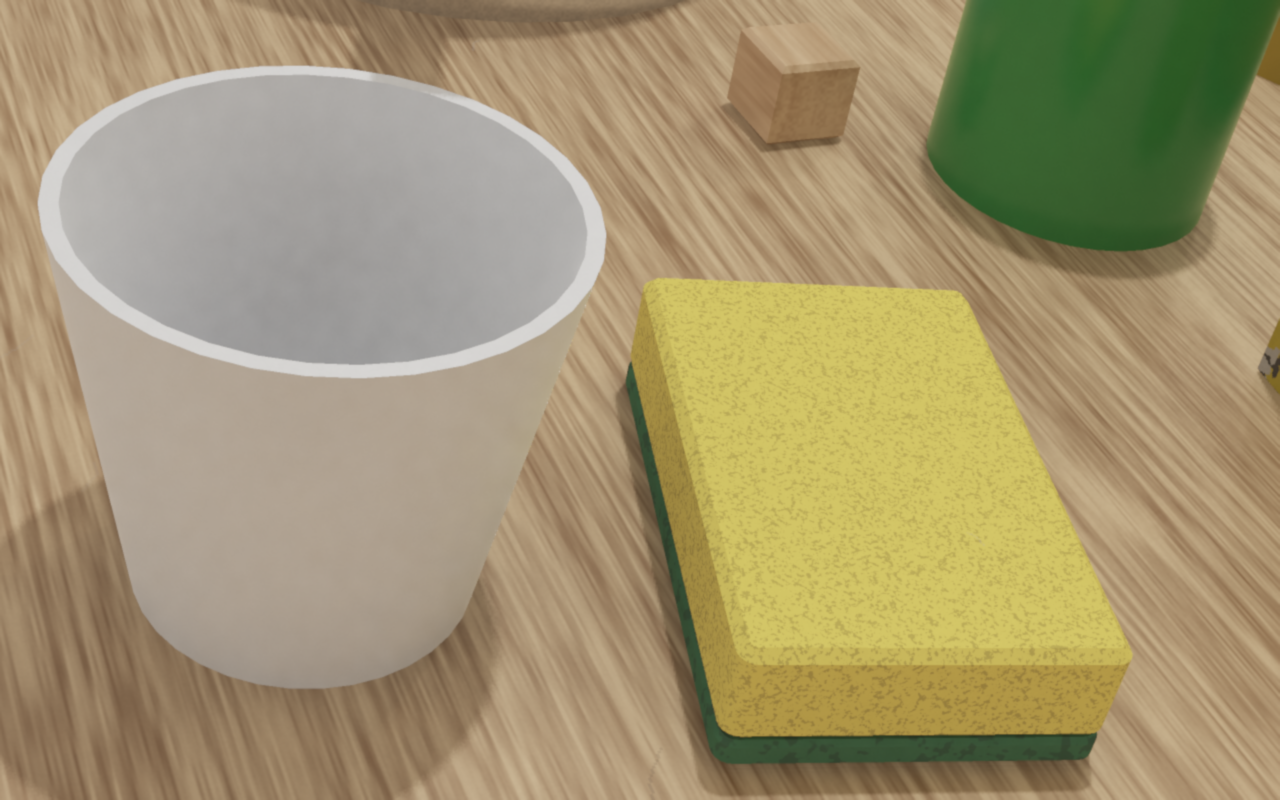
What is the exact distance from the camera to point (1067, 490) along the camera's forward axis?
410 millimetres

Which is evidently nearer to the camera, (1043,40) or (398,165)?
(398,165)

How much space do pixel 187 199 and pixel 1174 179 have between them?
25.3cm

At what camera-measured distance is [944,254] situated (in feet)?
1.559

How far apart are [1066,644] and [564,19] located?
0.888ft

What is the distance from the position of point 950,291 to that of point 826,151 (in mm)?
104

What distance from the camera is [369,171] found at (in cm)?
35.0

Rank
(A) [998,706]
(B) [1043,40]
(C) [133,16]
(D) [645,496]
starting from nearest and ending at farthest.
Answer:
(A) [998,706] < (D) [645,496] < (B) [1043,40] < (C) [133,16]

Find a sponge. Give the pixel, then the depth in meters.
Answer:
(863, 531), 0.346 meters

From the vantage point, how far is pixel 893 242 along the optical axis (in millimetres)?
476

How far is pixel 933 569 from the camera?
0.341m

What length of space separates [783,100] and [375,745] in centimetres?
23.0

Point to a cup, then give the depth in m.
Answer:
(319, 264), 0.358 m

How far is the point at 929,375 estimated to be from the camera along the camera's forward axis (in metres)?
0.387

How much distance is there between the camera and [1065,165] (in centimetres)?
47.5

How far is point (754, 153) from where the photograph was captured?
49.9cm

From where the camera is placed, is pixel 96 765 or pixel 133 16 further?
pixel 133 16

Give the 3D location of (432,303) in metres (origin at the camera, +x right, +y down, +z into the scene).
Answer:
(-0.038, -0.018, 0.358)

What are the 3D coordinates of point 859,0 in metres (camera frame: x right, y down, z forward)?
(0.065, -0.119, 0.579)
